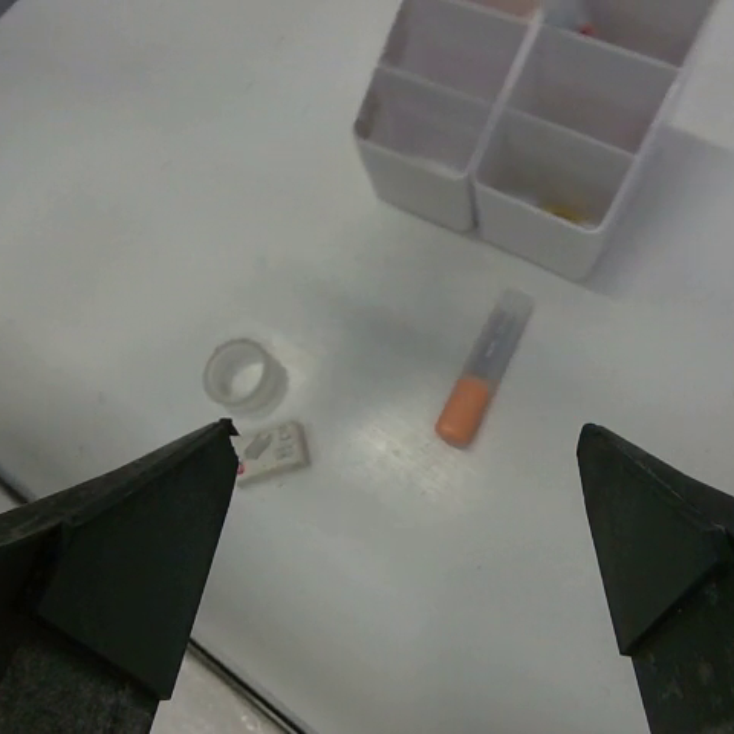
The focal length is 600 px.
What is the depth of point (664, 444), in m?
0.39
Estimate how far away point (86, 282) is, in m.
0.49
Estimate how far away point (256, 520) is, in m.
0.41
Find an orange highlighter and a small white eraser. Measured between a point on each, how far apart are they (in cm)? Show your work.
Orange highlighter: pixel (479, 387), depth ≈ 40.8 cm
Small white eraser: pixel (274, 450), depth ≈ 40.9 cm
Offset across the image ≈ 14.6 cm
Depth offset = 40.9 - 40.8 = 0.1 cm
Total distance = sqrt(offset across the image^2 + depth offset^2) = sqrt(14.6^2 + 0.1^2) = 14.6 cm
